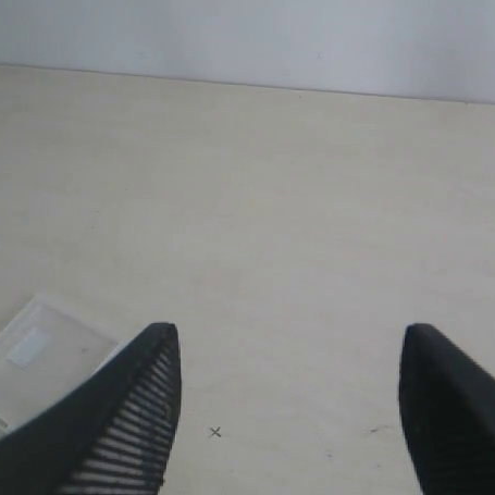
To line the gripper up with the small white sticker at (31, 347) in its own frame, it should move 218 millimeters left and 197 millimeters down.
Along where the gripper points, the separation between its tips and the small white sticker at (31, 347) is 296 millimeters.
